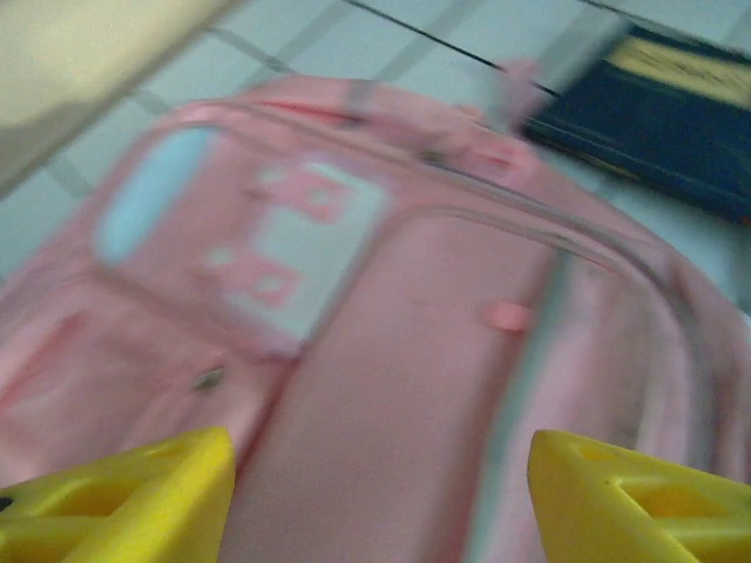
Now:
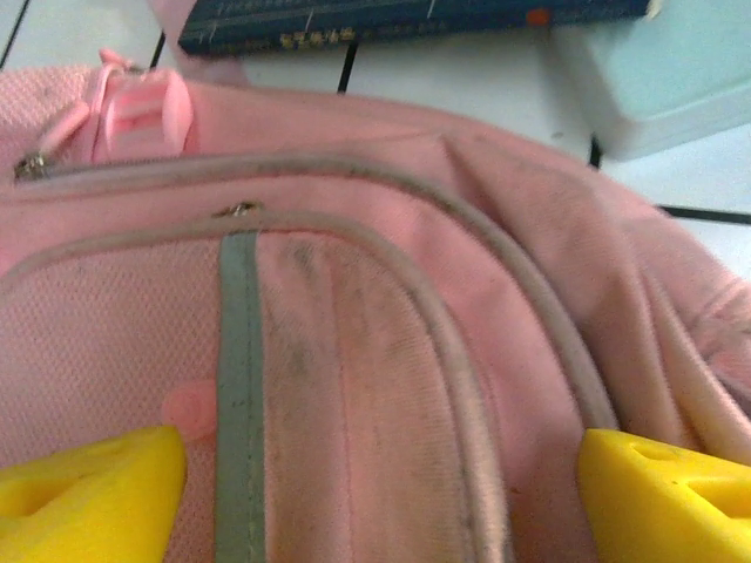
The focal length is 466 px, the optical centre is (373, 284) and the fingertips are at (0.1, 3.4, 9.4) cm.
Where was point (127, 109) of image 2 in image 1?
[487, 151]
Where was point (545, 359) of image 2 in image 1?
[688, 382]
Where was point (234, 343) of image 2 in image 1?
[548, 296]
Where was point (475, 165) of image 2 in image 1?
[684, 279]
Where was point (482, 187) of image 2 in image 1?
[684, 290]
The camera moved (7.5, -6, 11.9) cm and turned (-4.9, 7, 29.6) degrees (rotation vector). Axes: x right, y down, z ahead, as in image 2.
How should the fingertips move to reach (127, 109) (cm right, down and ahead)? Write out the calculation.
Match in image 1: (487, 151)
Lens distortion: small
With the camera's turn undone = (487, 151) rotated by (4.9, -7, -29.6) degrees = (342, 85)
Shift in x = 342 - 127 = 215 px
Pixels from centre = 342 - 373 = -31 px
Depth = (focal length * move right - pixels from centre * move ahead) / shift = (466 * 7.5 - (-31) * 11.9) / 215 = (3495 - (-368.9)) / 215 = 3863.9 / 215 = 18.0 cm
Right of the camera = (x - centre x) * depth / focal length = (127 - 373) * 18.0 / 466 = -9.5 cm
Down from the camera = (y - centre y) * depth / focal length = (109 - 284) * 18.0 / 466 = -6.8 cm
From the fingertips = (right, down, depth) - fingertips = (-9.5, -6.8, 18.0) - (0.1, 3.4, 9.4) = (-9.6, -10.2, 8.6) cm
Would the fingertips close on that exact spot? no
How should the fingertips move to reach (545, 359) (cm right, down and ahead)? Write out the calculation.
Match in image 1: (688, 382)
Lens distortion: small
With the camera's turn undone = (688, 382) rotated by (4.9, -7, -29.6) degrees = (610, 195)
Shift in y = 195 - 359 = -164 px
Pixels from centre = 195 - 284 = -89 px
Depth = (focal length * move down - pixels from centre * move ahead) / shift = (466 * (-6) - (-89) * 11.9) / (-164) = (-2796 - (-1059.1)) / (-164) = -1736.9 / (-164) = 10.6 cm
Right of the camera = (x - centre x) * depth / focal length = (545 - 373) * 10.6 / 466 = 3.9 cm
Down from the camera = (y - centre y) * depth / focal length = (359 - 284) * 10.6 / 466 = 1.7 cm
From the fingertips = (right, down, depth) - fingertips = (3.9, 1.7, 10.6) - (0.1, 3.4, 9.4) = (3.8, -1.7, 1.2) cm
Would the fingertips close on that exact spot? no
